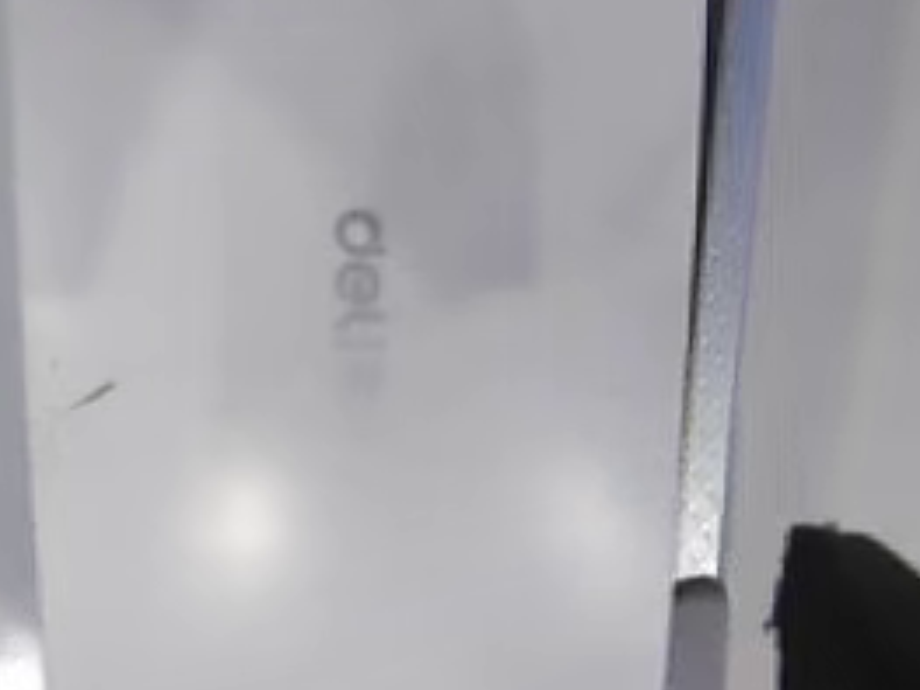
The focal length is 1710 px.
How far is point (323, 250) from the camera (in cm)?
15.3
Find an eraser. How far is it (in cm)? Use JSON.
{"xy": [351, 204], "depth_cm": 15.2}
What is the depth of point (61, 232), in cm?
15.2
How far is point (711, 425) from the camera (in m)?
0.190
